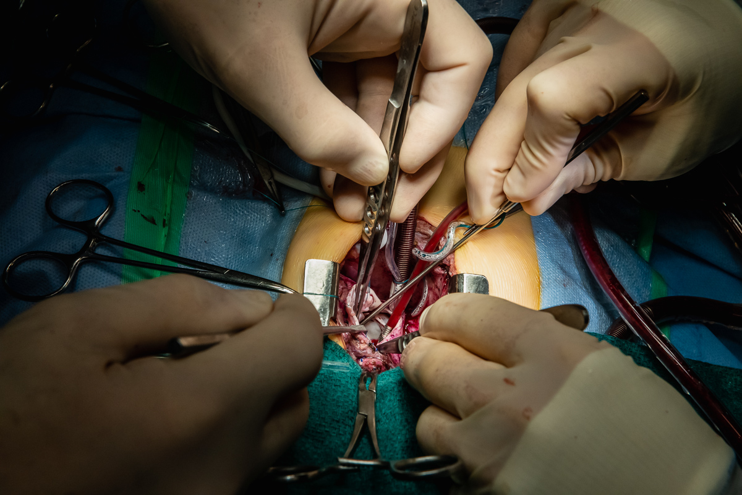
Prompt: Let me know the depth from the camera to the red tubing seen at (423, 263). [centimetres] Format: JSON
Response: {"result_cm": 24.6}

